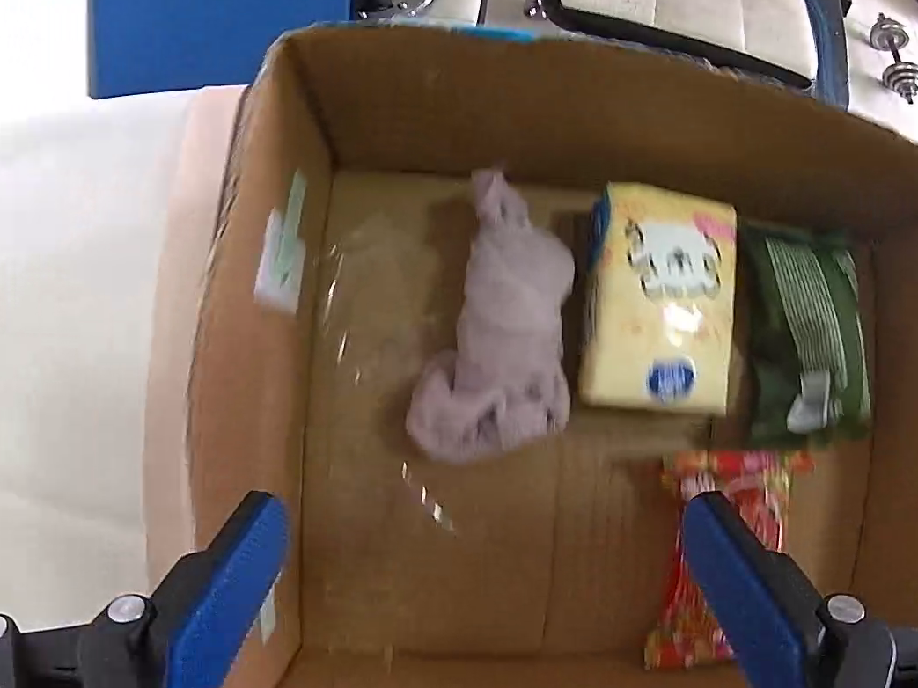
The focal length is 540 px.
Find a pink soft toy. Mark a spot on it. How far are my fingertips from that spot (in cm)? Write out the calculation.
Where the fingertips would meet: at (481, 484), depth ~ 13.1 cm
Pink soft toy: at (485, 398), depth ~ 20.4 cm
Ahead = object depth - fingertip depth = 20.4 - 13.1 = 7.3 cm
Right of the fingertips ~ 0.1 cm
Down from the fingertips ~ -1.4 cm
Straight-line distance = sqrt(ahead**2 + right**2 + down**2) = sqrt(7.3**2 + 0.1**2 + (-1.4)**2) = 7.4 cm
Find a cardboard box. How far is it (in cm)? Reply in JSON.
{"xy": [445, 640], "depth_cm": 23.1}
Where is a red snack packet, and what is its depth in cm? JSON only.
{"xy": [686, 637], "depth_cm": 21.6}
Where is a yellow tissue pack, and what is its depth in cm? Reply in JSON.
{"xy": [661, 252], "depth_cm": 21.1}
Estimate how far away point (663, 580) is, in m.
0.243
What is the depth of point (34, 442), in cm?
22.8
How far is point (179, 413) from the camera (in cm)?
23.9
